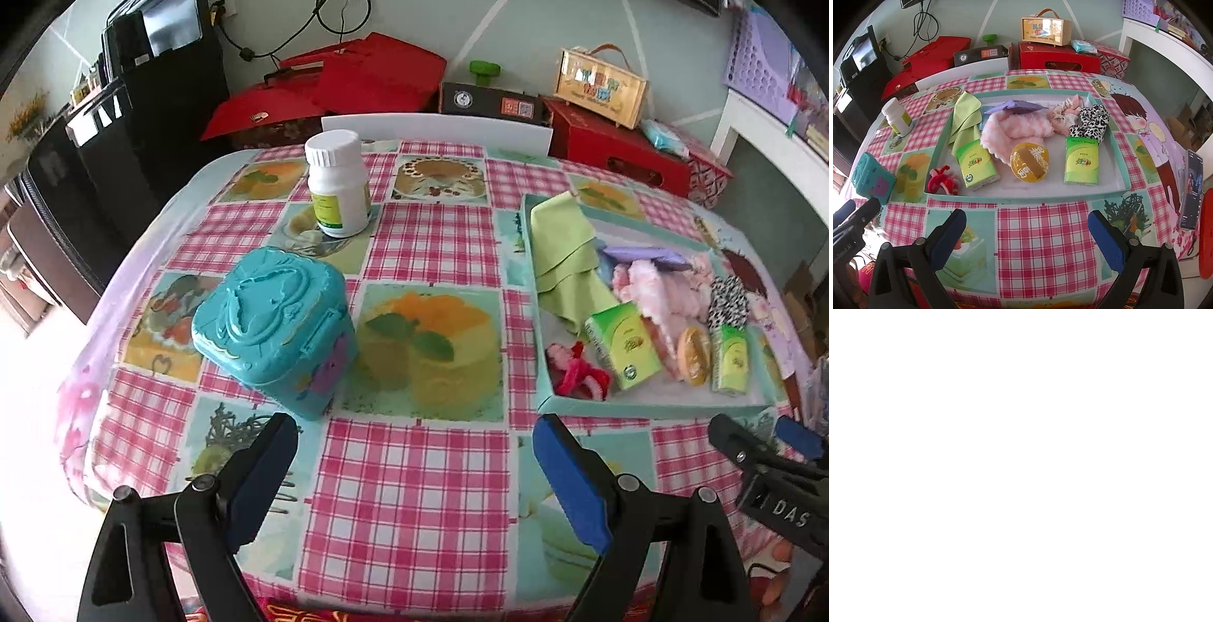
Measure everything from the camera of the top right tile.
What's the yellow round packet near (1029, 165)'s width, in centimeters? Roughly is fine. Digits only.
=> 5
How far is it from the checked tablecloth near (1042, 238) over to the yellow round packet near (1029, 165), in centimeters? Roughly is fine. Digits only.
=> 9
